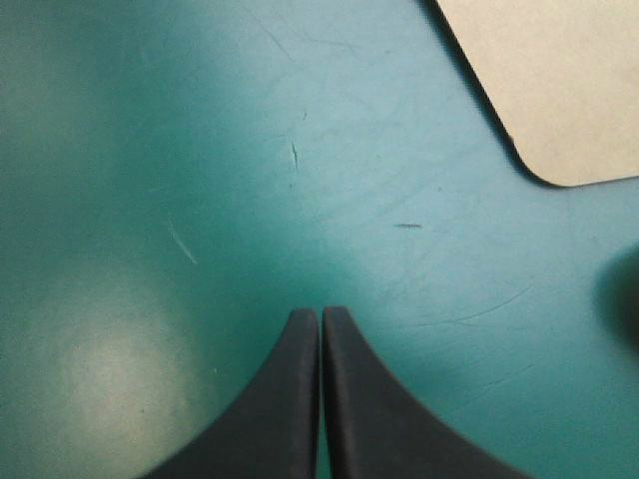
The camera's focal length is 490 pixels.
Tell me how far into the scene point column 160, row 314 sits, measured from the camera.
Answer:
approximately 7.2 inches
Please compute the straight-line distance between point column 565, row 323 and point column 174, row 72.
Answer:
approximately 6.8 inches
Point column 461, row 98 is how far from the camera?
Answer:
approximately 7.5 inches
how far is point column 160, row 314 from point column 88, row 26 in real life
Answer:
approximately 4.6 inches
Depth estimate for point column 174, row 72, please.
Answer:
approximately 7.6 inches
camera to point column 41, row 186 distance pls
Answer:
approximately 7.4 inches
